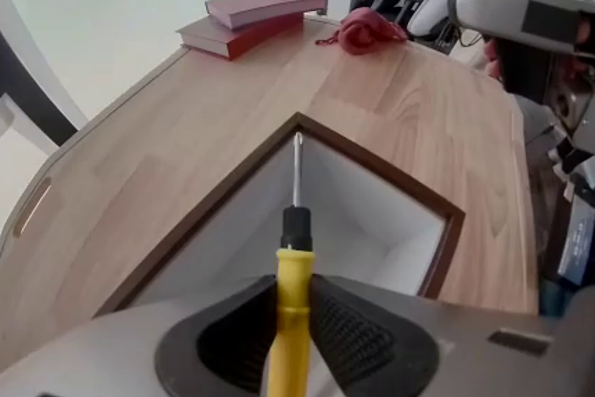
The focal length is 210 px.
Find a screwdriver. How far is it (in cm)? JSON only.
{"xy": [291, 311], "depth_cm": 10.1}
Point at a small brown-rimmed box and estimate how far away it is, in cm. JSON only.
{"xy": [446, 235], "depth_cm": 9.9}
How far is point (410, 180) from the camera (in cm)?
11.6
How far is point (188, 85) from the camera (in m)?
0.317
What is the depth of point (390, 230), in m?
0.158
